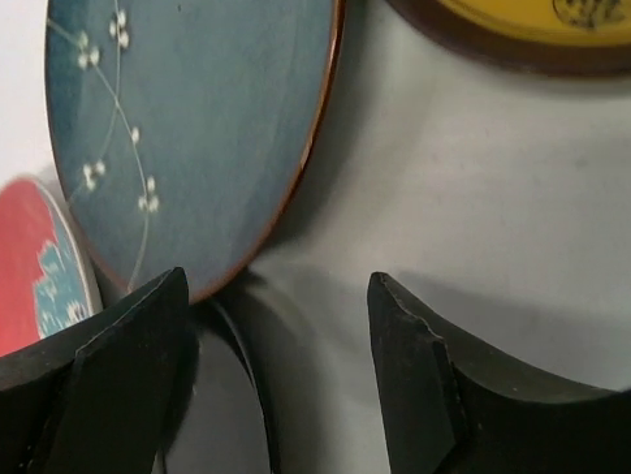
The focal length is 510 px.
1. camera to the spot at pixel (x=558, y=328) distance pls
roughly 12.4 cm
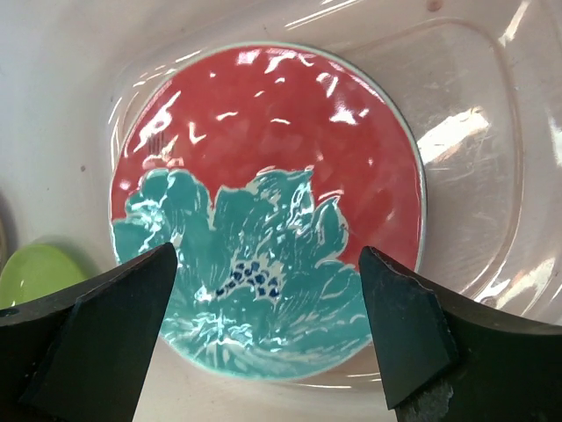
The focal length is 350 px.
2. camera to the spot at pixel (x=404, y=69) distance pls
roughly 21.5 cm
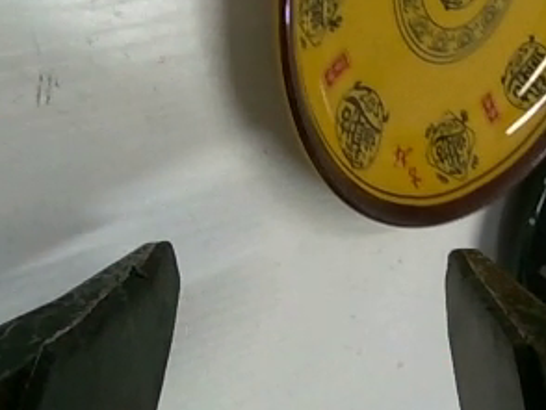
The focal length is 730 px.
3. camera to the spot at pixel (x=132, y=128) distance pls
roughly 16.0 cm
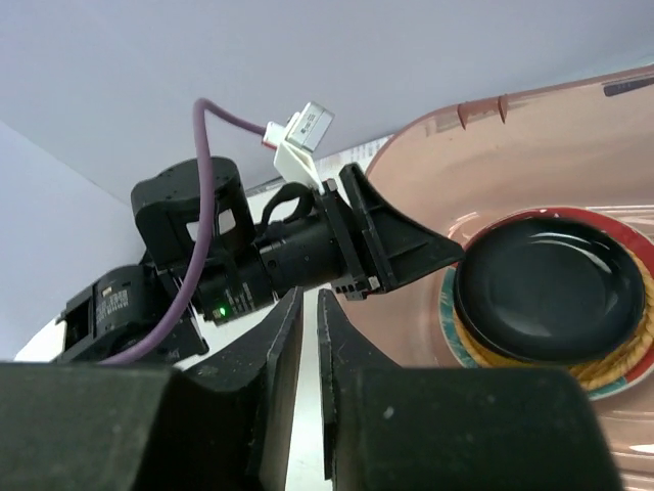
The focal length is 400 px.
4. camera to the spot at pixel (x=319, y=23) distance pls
roughly 58.6 cm
